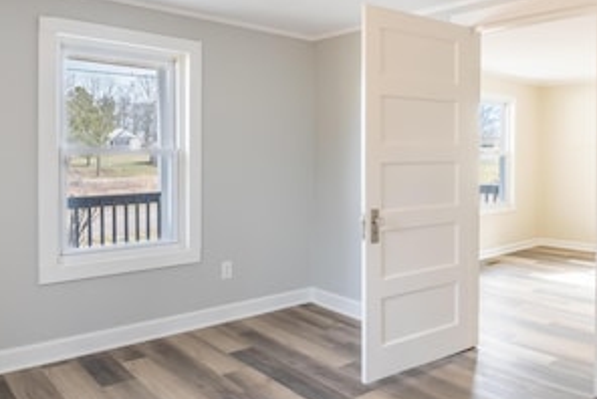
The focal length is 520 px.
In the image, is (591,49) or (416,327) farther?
(591,49)

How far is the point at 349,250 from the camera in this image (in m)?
4.43

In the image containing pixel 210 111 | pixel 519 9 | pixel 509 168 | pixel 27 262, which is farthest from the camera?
pixel 509 168

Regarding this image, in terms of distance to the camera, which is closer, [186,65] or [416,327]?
[416,327]

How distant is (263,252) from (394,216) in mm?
1744

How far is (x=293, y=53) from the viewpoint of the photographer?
15.0 feet

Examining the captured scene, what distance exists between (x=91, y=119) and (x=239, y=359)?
191cm

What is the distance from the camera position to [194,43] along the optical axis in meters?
4.02

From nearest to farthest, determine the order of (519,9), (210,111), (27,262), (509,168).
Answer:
(519,9), (27,262), (210,111), (509,168)

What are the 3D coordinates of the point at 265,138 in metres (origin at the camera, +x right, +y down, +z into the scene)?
(-0.25, -0.53, 4.47)

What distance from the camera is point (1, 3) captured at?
3.34 m

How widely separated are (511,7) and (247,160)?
2361 millimetres

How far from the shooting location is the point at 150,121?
13.4 feet

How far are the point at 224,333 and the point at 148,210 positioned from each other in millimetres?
1083

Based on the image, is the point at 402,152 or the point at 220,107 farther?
the point at 220,107

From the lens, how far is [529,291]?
492 centimetres

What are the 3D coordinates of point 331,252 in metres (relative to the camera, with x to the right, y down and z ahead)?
(0.32, 0.45, 4.61)

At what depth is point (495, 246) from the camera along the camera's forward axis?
6.72 metres

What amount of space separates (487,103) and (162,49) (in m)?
4.45

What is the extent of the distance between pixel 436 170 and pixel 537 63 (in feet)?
10.9

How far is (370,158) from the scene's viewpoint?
2.92 meters

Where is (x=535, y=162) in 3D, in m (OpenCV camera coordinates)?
(3.51, -0.55, 7.25)

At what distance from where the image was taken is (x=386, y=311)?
309 cm
